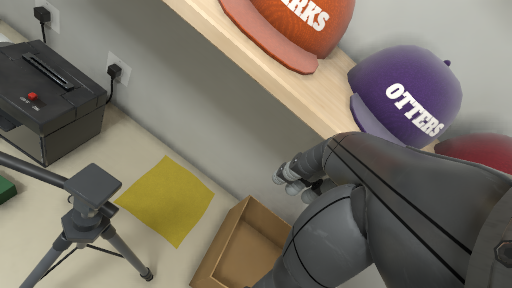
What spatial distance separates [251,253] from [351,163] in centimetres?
77.8

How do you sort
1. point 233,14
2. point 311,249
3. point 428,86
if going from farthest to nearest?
point 428,86 > point 233,14 > point 311,249

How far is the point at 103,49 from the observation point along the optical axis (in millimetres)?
677

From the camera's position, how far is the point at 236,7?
27.5cm

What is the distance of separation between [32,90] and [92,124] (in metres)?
0.159

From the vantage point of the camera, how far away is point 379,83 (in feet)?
1.084

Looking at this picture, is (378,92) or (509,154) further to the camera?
(509,154)

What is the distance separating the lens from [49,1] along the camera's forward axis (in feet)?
2.113

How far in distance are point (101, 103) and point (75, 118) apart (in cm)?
7.3

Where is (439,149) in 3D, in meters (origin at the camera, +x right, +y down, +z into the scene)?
(0.333, 0.010, 0.425)

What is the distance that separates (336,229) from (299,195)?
0.701 m

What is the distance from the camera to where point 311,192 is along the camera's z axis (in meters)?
0.178

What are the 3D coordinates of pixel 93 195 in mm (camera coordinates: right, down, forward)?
(-165, 52, 238)

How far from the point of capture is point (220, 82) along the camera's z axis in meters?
0.606

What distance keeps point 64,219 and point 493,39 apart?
2.283ft

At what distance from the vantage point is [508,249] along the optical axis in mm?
33

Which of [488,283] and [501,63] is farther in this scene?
[501,63]

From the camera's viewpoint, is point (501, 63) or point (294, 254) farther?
point (501, 63)

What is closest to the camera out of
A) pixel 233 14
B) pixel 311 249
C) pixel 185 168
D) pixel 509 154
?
pixel 311 249

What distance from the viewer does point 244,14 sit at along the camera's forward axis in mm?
277

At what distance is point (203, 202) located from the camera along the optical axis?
0.784 m

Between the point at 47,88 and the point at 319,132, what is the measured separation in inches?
23.61

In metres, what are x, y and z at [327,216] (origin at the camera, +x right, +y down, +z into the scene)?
(0.022, 0.023, 0.073)
